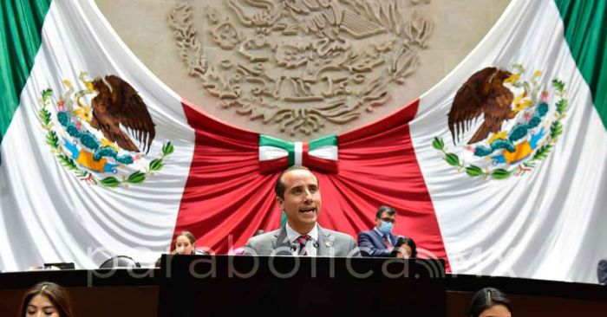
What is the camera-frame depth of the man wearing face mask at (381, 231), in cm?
620.7
